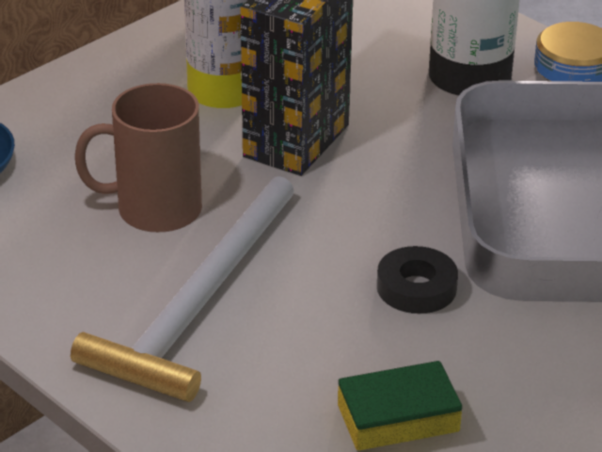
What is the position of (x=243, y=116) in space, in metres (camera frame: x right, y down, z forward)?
(-0.056, -0.106, 1.648)

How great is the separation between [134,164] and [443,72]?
38.6 cm

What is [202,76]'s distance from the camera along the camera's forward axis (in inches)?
68.12

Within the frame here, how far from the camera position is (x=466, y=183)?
1.571 meters

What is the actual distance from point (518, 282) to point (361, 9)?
1.686ft

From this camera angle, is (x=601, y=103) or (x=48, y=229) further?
(x=601, y=103)

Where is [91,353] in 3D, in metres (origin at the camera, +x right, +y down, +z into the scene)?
(-0.174, 0.106, 1.419)

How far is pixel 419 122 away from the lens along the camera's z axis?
5.676 ft

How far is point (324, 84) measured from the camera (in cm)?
163.7

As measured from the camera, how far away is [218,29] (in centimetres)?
169.0

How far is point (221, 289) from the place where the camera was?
1520 millimetres

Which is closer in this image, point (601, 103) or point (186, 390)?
point (186, 390)

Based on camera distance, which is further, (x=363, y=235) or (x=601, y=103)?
(x=601, y=103)

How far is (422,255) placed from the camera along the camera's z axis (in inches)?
60.25

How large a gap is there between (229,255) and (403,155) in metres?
0.250

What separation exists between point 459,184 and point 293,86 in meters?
0.183

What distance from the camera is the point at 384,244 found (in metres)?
1.573
